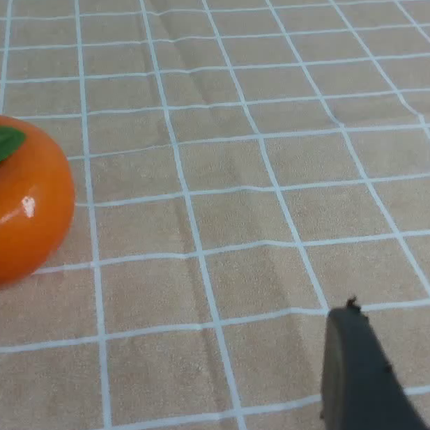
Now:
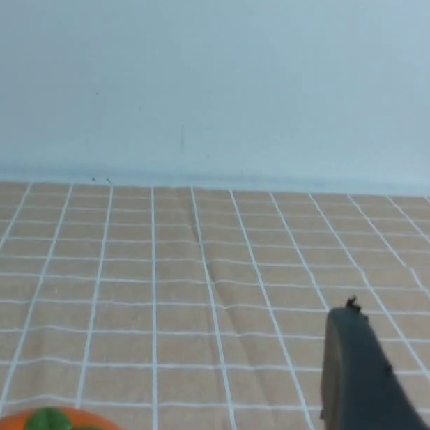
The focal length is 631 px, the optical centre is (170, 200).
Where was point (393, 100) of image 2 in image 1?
out of view
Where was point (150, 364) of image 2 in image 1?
[77, 77]
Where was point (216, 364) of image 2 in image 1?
[149, 71]
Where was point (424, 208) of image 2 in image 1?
out of view
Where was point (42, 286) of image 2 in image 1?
out of view
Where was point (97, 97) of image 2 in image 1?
out of view
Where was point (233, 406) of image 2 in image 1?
[167, 109]
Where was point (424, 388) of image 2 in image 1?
[369, 74]
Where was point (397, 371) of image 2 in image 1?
[341, 61]
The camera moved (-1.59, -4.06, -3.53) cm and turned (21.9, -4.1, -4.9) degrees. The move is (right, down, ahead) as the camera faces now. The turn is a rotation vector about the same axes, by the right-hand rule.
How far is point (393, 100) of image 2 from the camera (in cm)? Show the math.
Same point in image 1: out of view, so can't triangulate
Depth by eye ~ 74.9 cm
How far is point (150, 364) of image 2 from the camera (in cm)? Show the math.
Same point in image 1: (77, 77)
Lens distortion: small
Without the rotation = (77, 77) rotated by (-21.9, 4.1, 4.9) degrees = (124, 315)
Disparity in y = 315 - 364 = -49 px
Pixels from centre = 315 - 200 = 115 px
Depth = (focal length * move down - pixels from centre * move ahead) / disparity = (631 * (-4.06) - 115 * (-3.53)) / (-49) = (-2561.86 - (-405.95)) / (-49) = -2155.91 / (-49) = 44.0 cm
